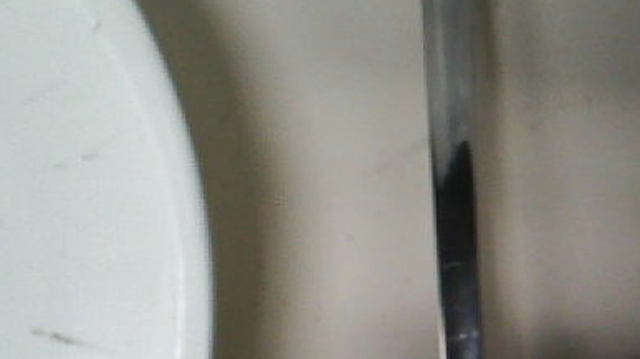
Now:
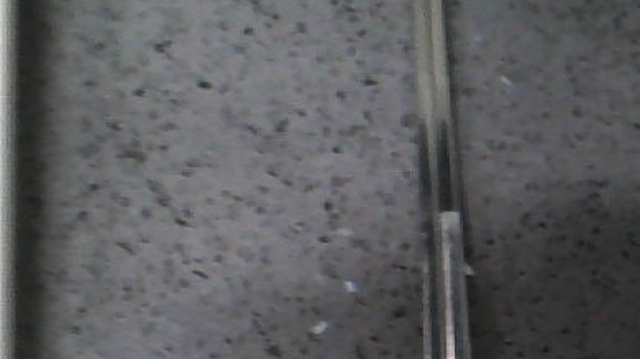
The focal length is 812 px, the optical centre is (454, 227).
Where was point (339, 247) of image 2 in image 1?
out of view
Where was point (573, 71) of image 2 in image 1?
out of view
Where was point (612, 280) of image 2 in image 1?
out of view
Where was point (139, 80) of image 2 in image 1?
out of view
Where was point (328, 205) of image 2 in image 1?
out of view
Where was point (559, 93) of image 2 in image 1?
out of view
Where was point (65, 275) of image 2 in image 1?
out of view
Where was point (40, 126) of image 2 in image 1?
out of view
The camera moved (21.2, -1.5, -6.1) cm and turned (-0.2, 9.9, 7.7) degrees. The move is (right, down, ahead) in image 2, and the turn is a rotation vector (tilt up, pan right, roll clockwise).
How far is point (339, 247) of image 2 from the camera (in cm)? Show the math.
In image 1: out of view, so can't triangulate
Estimated depth ≈ 20.3 cm
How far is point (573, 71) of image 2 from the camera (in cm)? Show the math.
In image 1: out of view, so can't triangulate
Estimated depth ≈ 20.8 cm
